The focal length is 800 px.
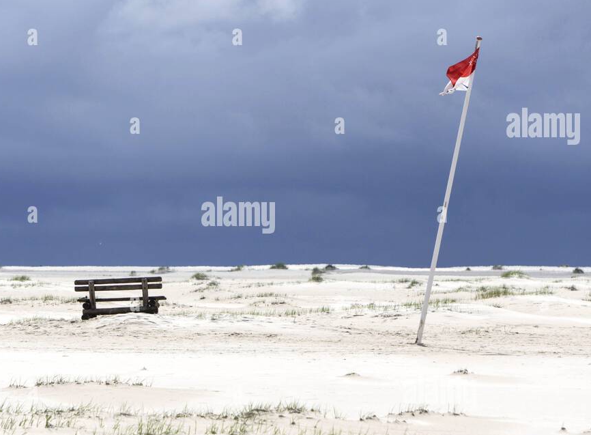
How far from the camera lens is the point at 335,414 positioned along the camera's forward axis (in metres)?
10.4

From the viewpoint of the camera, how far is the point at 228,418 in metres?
9.55

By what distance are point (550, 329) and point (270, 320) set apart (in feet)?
29.2

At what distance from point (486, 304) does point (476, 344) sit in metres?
10.7

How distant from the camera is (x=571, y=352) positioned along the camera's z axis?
20.4 metres

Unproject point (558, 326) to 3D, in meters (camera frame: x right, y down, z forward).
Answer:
(8.64, 3.59, 26.80)

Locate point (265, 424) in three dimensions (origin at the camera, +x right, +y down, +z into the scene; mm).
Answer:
(-342, 2395, 9135)

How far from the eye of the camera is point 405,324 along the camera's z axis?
25.7m

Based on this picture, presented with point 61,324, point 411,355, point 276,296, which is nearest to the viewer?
point 411,355

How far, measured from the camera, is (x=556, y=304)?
105ft

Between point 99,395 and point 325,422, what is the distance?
4072 mm

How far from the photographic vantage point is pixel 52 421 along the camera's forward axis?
9.04 m

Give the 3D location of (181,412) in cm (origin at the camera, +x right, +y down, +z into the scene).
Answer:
(-149, 255, 1024)

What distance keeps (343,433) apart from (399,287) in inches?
1521

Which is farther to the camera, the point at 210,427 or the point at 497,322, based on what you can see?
the point at 497,322

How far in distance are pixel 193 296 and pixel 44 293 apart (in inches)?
321

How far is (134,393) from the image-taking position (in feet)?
40.1

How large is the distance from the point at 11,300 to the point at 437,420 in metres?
30.0

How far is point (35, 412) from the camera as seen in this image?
32.0 ft

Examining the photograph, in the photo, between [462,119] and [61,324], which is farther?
[61,324]

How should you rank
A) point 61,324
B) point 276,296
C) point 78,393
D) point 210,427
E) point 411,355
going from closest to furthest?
point 210,427
point 78,393
point 411,355
point 61,324
point 276,296

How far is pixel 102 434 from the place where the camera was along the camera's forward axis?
8057 millimetres
